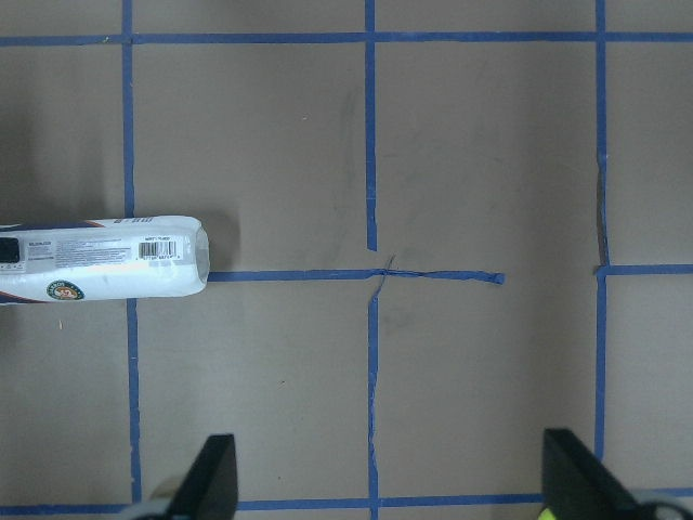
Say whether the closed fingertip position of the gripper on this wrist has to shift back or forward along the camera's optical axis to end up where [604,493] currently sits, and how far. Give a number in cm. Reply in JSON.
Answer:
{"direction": "back", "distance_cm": 5.0}

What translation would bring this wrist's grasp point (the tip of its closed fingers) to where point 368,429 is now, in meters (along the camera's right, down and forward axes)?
(0.009, 0.122, 0.375)

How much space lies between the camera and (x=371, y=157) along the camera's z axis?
0.522 metres

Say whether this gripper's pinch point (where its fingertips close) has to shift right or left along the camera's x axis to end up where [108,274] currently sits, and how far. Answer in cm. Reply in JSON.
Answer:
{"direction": "left", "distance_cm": 23.0}

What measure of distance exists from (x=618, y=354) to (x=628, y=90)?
0.916 feet

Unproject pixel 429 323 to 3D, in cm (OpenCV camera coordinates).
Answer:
(8.5, 6.7, 53.2)

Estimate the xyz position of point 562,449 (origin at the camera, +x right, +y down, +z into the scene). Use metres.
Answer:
(0.056, 0.050, 0.132)

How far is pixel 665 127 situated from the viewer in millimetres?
528

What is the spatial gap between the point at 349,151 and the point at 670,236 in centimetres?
35.3

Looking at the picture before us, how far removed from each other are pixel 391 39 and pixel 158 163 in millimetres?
270

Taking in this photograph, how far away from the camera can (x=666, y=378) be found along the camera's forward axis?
541mm

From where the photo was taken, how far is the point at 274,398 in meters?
0.532

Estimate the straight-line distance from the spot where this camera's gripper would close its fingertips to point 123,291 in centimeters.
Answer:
38.2

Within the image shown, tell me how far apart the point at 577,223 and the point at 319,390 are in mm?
324

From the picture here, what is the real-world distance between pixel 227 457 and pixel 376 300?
39.8cm

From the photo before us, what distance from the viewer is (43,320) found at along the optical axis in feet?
1.715

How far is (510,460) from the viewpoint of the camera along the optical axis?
54.1 centimetres

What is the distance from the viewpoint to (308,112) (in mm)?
518

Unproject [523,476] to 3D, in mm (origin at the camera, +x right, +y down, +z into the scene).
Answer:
(188, 233, 542)

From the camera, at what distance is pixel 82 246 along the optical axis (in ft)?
1.500

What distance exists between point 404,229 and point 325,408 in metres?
0.207

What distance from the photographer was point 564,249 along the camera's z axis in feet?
1.744
